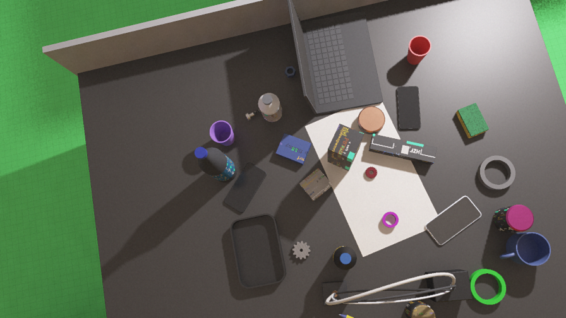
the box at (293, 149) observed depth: 5 feet
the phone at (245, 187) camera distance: 5 feet
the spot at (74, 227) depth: 7 feet
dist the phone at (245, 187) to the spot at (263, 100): 1 foot
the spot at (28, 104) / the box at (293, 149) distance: 5 feet
